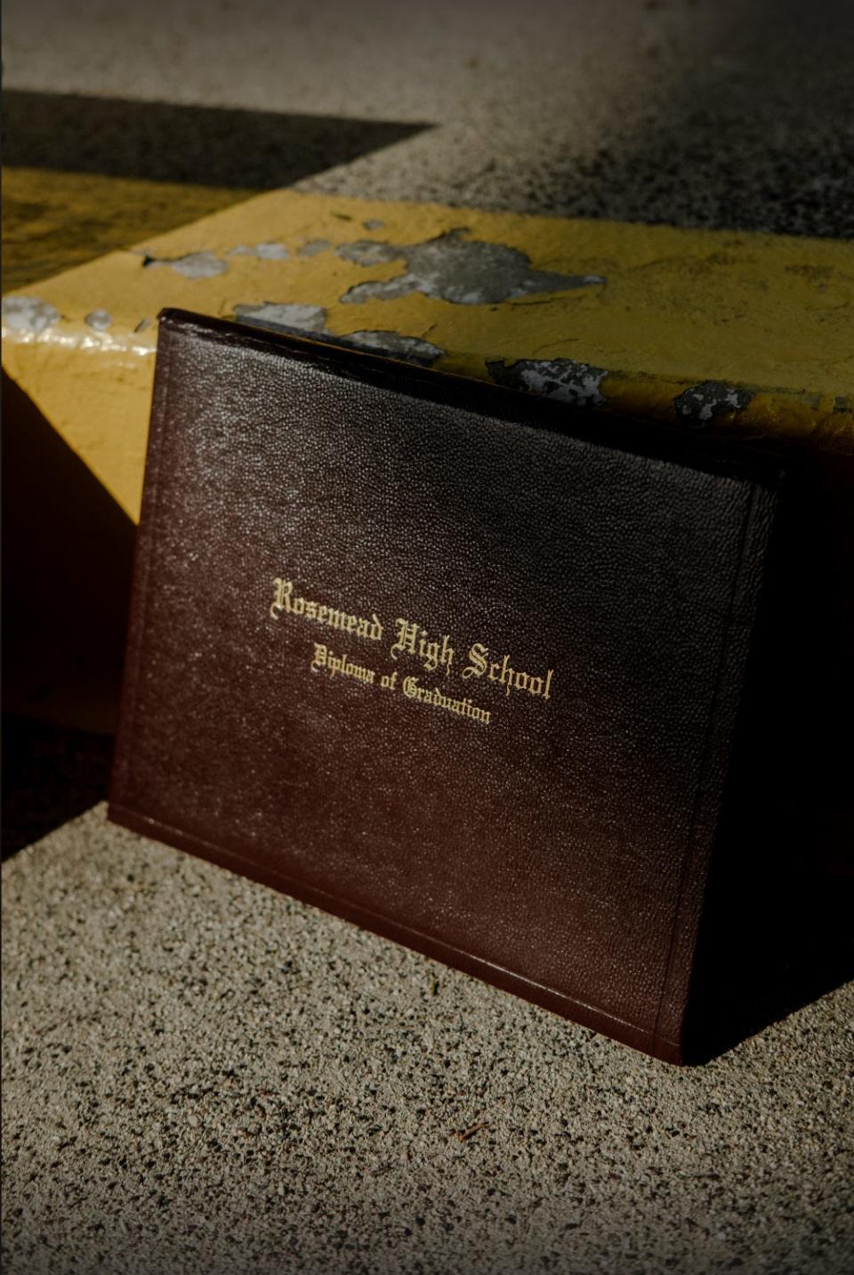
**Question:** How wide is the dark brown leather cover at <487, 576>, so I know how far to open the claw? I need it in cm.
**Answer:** 24.0 centimeters

